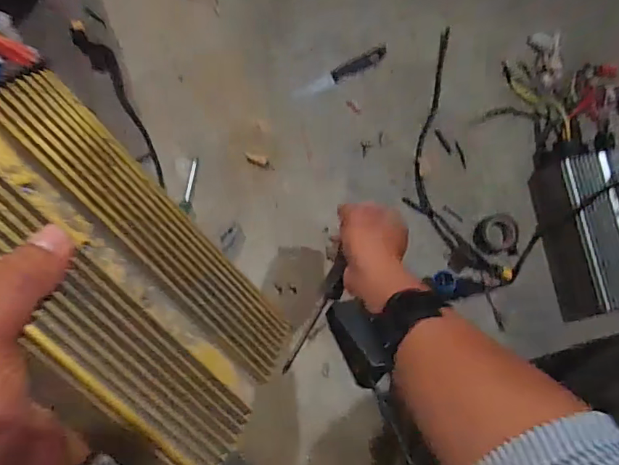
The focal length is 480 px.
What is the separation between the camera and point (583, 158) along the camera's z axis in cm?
71.0

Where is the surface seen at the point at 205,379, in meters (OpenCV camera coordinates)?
(-0.055, 0.078, 0.247)

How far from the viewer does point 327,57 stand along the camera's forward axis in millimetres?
729

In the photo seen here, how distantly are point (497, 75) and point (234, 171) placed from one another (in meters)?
0.430

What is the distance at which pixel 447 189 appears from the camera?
73.7 centimetres

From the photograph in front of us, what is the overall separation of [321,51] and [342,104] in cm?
8.6

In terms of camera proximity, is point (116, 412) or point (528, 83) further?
point (528, 83)

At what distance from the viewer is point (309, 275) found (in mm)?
703

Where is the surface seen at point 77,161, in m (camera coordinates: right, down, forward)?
(-0.120, -0.037, 0.237)

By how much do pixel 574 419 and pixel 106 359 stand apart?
10.56 inches

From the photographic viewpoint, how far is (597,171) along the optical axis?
0.699 m

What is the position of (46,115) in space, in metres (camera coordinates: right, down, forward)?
(-0.135, -0.060, 0.235)

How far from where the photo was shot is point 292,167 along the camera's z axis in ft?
2.343

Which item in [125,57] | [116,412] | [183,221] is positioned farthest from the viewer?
[125,57]

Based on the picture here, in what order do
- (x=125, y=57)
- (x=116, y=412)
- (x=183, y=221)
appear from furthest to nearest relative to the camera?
1. (x=125, y=57)
2. (x=183, y=221)
3. (x=116, y=412)

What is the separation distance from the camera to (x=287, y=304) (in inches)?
27.45

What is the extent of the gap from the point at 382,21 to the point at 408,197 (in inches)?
10.58

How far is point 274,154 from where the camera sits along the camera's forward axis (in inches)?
27.96

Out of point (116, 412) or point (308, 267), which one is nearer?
point (116, 412)

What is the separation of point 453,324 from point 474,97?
0.481 metres

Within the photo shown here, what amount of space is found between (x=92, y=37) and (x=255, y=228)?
1.262 feet

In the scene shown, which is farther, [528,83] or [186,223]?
[528,83]

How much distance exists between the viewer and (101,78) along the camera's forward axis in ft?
2.285
